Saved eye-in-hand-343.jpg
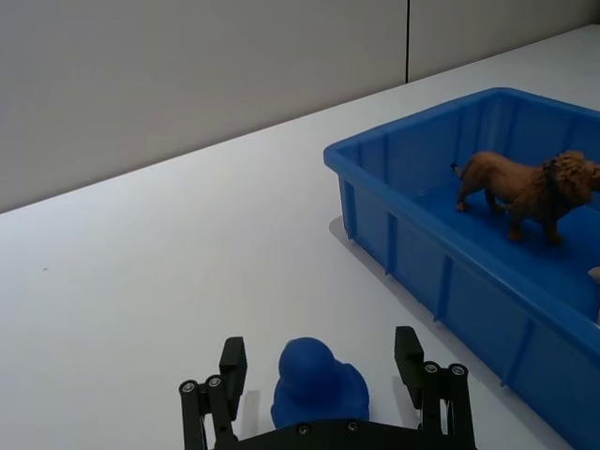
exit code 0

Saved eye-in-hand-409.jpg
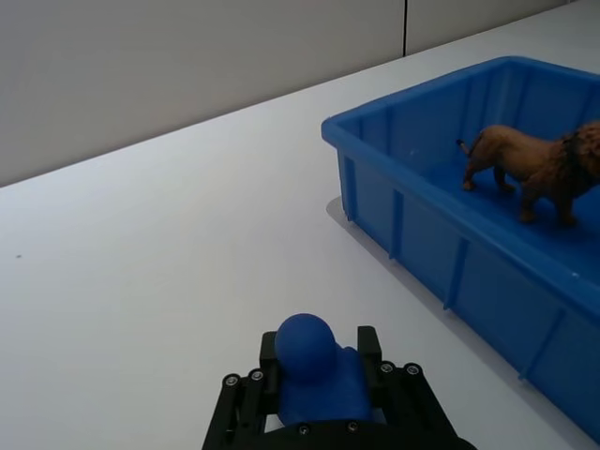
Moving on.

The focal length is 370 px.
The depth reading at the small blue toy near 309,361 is 15 cm.
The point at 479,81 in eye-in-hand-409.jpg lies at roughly 27 cm from the camera.
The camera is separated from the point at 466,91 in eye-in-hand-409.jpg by 27 cm.
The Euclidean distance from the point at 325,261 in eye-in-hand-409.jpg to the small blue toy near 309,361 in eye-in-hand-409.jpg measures 9 cm.
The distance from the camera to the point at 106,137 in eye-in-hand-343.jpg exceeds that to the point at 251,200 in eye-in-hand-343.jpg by 6 cm.
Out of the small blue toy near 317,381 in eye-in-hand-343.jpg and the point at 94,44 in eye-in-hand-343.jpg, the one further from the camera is the point at 94,44 in eye-in-hand-343.jpg.
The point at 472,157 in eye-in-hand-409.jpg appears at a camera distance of 25 cm.
